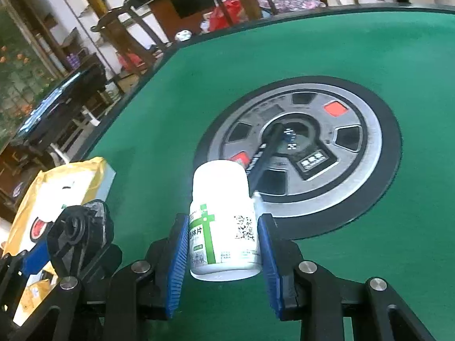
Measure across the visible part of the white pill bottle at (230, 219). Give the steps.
Physical span ≈ 3.0 cm
Opposite edges: (189, 222), (255, 218)
Span in the image = sqrt((255 - 189)^2 + (222 - 218)^2) = 66 px
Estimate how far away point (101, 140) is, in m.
0.46
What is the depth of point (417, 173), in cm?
15.5
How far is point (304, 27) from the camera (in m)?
0.42
